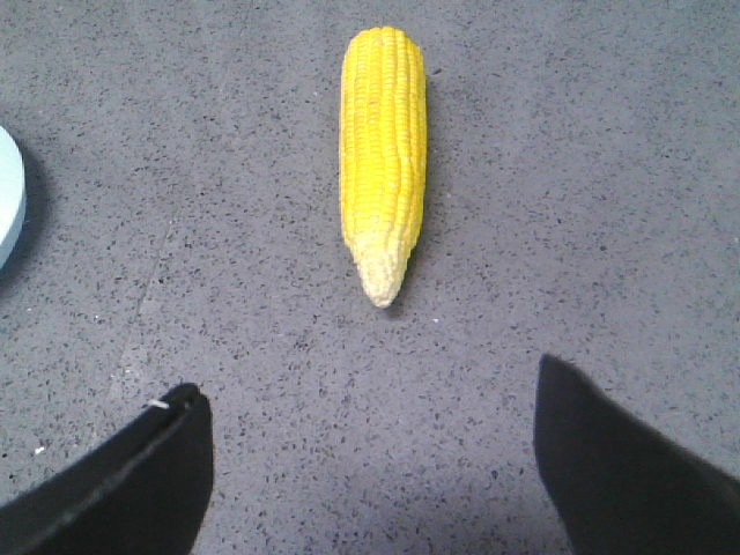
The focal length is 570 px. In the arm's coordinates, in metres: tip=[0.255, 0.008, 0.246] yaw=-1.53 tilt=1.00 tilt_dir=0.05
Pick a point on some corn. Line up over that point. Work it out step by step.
Corn: pixel (384, 83)
Spot straight below the gripper: (386, 551)
Gap right in the picture ≈ 0.005 m
Gap up in the picture ≈ 0.224 m
Picture right, in the arm's axes = (cos(yaw), sin(yaw)) = (cos(-1.53), sin(-1.53)) = (0.041, -0.999)
Picture up, in the arm's axes = (-sin(yaw), cos(yaw)) = (0.999, 0.041)
Move = gap right * picture right + gap up * picture up = 0.005 * (0.041, -0.999) + 0.224 * (0.999, 0.041) = (0.224, 0.004) m
Target = tip + move = (0.255, 0.008) + (0.224, 0.004) = (0.479, 0.012) m
Length of the move = sqrt(0.224^2 + 0.004^2) = 0.224 m
Already lined up (within 0.02 m)? 0.224 >= 0.02, so no
